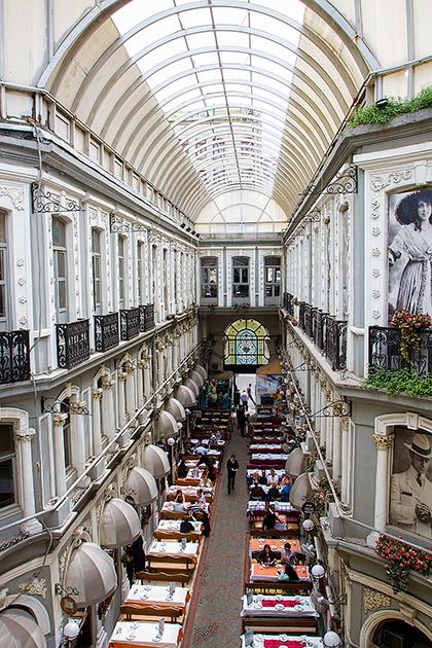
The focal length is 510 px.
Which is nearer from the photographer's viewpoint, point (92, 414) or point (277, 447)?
point (92, 414)

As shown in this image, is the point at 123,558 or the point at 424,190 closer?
the point at 424,190

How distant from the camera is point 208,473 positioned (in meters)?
21.6

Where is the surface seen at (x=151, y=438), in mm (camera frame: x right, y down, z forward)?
(-2361, 4213, 18703)

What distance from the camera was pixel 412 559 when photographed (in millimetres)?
8219

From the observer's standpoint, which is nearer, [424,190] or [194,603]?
[424,190]

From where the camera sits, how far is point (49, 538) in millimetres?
9406

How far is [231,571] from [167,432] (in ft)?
17.3

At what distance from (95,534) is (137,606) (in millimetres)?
1935

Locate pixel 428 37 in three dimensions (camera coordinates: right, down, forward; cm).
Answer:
(355, -479, 851)

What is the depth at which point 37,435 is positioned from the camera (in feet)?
31.1

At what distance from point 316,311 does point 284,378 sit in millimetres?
14727

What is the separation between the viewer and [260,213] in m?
34.4

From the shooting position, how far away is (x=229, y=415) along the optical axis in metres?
29.4

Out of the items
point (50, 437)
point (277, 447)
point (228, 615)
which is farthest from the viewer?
point (277, 447)

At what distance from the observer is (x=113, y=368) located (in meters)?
14.3

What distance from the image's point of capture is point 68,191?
1060cm

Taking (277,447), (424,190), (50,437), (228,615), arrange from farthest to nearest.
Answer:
(277,447) > (228,615) > (50,437) > (424,190)

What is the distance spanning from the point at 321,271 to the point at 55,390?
7.90 meters

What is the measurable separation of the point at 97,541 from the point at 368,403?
7.59 m

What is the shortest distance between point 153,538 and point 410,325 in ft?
41.0

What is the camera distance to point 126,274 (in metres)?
15.7

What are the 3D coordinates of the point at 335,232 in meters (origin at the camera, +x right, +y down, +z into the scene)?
(2.68, -2.03, 11.37)
